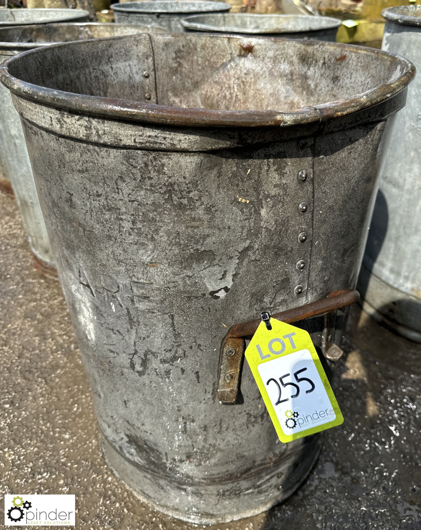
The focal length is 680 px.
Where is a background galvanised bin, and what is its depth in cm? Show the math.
Location: (265, 25)
Endpoints: (181, 20), (337, 28)
Span in the image = √((337 − 181)² + (28 − 20)²) = 156 px
Actual span ≈ 40.3 cm
Distance from the camera = focal length × actual span / span in the image = 680 × 40.3 / 156 = 175.7 cm
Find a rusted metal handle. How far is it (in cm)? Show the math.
Location: (251, 327)
Endpoints: (219, 372), (351, 289)
Span in the image = √((351 − 219)² + (372 − 289)²) = 156 px
Actual span ≈ 19.9 cm
Distance from the camera = focal length × actual span / span in the image = 680 × 19.9 / 156 = 86.7 cm
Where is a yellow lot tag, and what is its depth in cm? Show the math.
Location: (292, 381)
Endpoints: (262, 322), (315, 432)
Span in the image = √((315 − 262)² + (432 − 322)²) = 122 px
Actual span ≈ 15.9 cm
Distance from the camera = focal length × actual span / span in the image = 680 × 15.9 / 122 = 88.6 cm
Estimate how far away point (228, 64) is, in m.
1.14
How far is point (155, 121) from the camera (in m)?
0.71
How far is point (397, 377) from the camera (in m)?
1.32
